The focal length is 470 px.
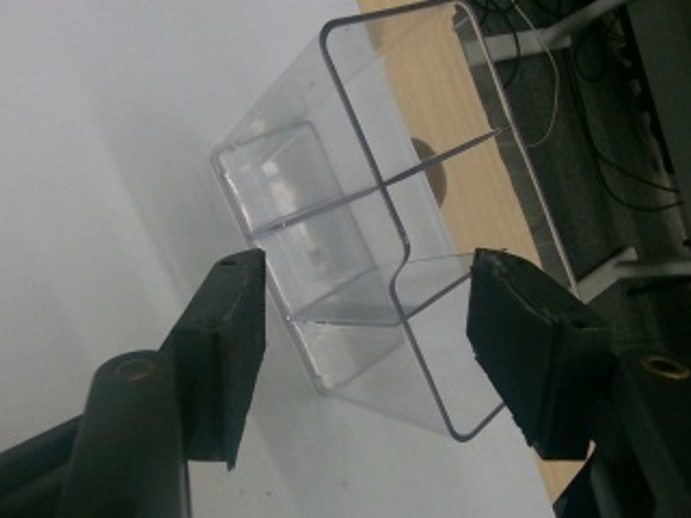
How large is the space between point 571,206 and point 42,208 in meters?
1.466

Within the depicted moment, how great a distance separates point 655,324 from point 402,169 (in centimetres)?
169.5

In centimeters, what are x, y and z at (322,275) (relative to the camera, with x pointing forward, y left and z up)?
(17.5, 0.9, -0.6)

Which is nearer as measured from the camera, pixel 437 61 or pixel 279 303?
pixel 437 61

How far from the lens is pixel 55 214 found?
0.551 ft

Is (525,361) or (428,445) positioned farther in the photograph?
(428,445)

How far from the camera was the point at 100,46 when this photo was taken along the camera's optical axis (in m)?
0.182

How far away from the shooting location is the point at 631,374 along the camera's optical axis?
0.216ft

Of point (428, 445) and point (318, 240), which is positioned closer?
point (318, 240)

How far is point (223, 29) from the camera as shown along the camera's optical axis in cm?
21.1

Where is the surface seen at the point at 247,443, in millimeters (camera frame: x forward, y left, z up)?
(198, 42, -79)

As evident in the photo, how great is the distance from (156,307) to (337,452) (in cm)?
10.8

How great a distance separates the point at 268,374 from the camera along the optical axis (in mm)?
206

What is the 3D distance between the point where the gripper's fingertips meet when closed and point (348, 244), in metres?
0.041

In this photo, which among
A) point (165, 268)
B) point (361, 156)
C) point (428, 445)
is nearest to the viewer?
point (361, 156)

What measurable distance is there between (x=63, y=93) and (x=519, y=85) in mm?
1362

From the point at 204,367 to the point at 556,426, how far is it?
0.182 ft

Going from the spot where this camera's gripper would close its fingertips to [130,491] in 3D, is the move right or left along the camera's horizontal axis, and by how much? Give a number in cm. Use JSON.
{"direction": "left", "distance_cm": 2.6}

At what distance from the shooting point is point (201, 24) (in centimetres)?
20.6

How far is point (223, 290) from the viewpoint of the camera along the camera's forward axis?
8.3cm

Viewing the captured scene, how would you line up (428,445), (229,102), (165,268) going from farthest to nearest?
(428,445) → (229,102) → (165,268)

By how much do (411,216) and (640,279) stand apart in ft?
5.169

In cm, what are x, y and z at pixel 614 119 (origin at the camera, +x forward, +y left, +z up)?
(157.0, -88.0, 45.7)

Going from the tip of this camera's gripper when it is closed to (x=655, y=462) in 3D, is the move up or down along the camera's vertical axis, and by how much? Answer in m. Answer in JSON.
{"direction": "down", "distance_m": 0.017}

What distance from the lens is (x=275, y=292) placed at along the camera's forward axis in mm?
212

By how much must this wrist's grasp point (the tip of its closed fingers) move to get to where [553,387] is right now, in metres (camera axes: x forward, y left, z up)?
(-0.039, -0.028, -0.014)

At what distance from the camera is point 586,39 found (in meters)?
1.525
